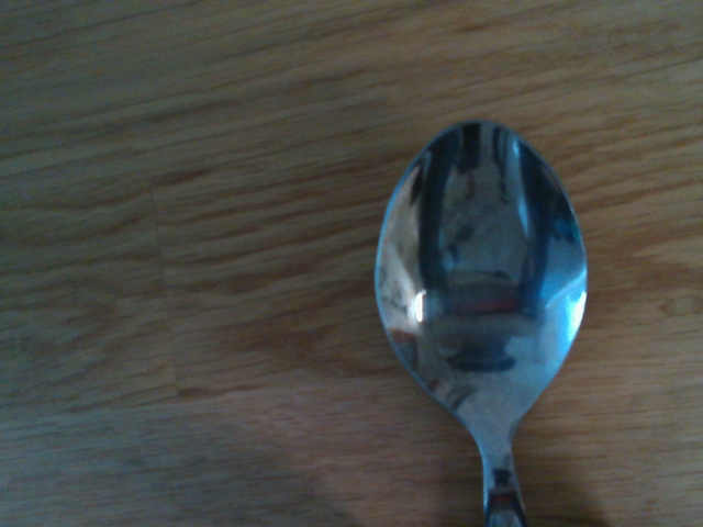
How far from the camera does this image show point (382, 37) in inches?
5.92

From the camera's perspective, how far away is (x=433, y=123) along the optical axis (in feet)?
0.489

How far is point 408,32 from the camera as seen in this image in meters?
0.150

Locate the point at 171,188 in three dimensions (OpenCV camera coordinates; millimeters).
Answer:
(-41, -16, 151)

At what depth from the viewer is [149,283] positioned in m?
0.150

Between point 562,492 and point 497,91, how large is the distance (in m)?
0.089

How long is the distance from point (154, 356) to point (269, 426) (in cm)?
3.0

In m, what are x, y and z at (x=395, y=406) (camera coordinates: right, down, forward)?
(0.010, 0.033, 0.147)

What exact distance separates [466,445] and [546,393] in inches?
0.82

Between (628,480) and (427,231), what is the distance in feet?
0.238

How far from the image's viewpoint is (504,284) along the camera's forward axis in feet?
0.406

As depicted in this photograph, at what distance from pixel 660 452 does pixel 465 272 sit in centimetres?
6.3

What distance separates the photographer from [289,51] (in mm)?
151

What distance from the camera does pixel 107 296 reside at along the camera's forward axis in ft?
0.494

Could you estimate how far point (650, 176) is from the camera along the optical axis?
14.6cm

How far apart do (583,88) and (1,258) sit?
0.135 m

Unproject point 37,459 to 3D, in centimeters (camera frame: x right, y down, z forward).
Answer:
(-7.0, 4.5, 15.0)

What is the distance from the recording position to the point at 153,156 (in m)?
0.151
